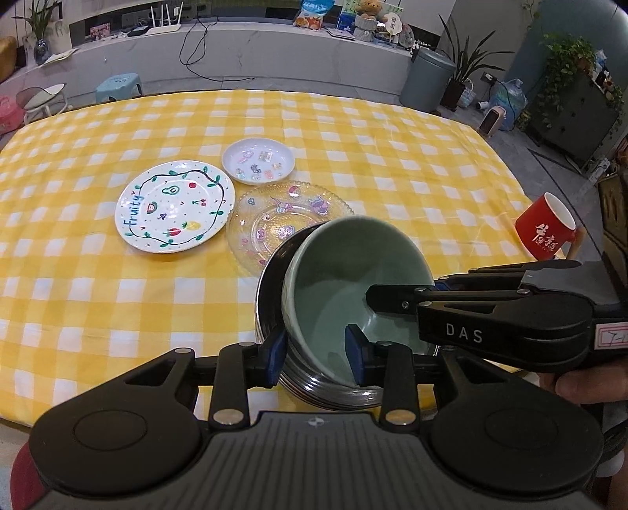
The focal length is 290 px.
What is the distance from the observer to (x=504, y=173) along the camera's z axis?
0.550 meters

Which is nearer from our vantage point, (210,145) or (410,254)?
(410,254)

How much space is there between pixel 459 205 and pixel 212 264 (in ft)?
1.256

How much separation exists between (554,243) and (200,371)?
0.514m

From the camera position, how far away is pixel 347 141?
0.461 meters

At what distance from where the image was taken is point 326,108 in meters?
0.515

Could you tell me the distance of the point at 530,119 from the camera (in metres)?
1.961

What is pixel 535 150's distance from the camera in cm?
189.1

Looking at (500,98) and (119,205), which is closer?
(119,205)

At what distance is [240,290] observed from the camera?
0.278 m

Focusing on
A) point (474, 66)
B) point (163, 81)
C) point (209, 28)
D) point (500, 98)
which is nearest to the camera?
point (209, 28)

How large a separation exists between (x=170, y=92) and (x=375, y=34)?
4.116 ft

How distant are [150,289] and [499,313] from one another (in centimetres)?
28.4

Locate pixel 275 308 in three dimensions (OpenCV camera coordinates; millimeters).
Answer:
(-23, 26, 162)

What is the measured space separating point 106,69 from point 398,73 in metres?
1.780

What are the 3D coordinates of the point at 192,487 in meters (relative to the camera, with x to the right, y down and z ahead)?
(-0.022, 0.041, 0.038)

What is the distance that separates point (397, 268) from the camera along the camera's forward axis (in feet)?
0.587

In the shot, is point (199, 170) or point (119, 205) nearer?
point (119, 205)

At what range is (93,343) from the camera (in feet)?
0.692

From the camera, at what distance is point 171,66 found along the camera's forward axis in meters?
1.226

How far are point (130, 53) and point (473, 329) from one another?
188.0 cm

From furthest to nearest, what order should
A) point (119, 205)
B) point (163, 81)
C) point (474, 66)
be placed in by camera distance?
point (474, 66) → point (163, 81) → point (119, 205)

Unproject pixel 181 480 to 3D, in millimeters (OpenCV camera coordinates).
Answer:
(-25, 41, 39)
